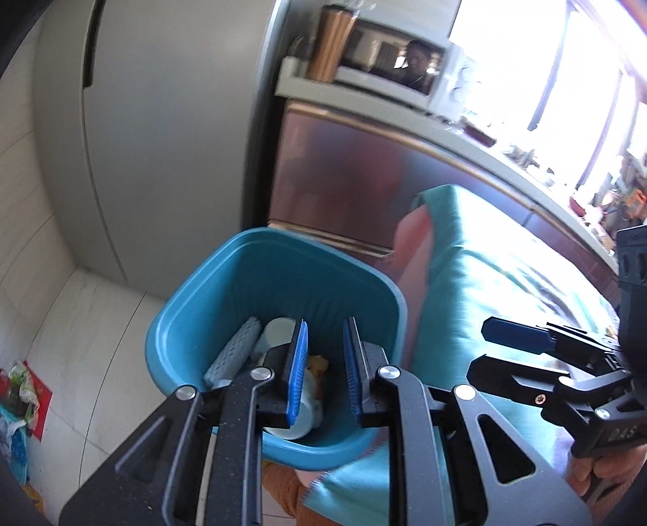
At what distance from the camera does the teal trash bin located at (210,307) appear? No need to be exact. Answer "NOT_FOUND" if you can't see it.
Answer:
23 cm
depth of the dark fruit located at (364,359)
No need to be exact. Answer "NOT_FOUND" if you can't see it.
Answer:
NOT_FOUND
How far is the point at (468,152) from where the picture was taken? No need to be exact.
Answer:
47 cm
